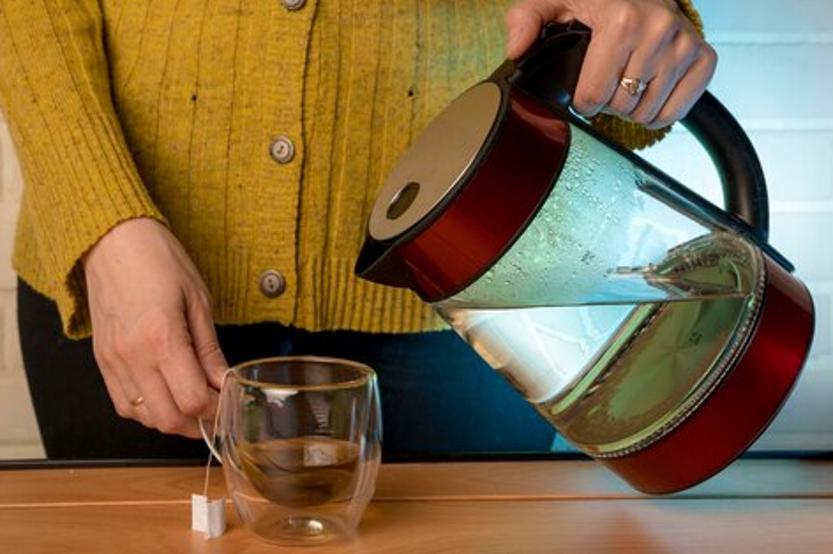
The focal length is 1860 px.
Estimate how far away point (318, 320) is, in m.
1.20
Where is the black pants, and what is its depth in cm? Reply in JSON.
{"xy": [405, 367], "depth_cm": 124.1}
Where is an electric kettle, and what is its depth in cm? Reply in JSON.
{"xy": [599, 270], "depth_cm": 90.3}
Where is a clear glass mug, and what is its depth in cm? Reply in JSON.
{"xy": [299, 445], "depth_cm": 92.3}
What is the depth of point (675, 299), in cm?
91.7
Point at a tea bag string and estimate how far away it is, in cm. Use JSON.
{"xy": [214, 431], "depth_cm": 99.7}
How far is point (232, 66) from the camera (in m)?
1.20
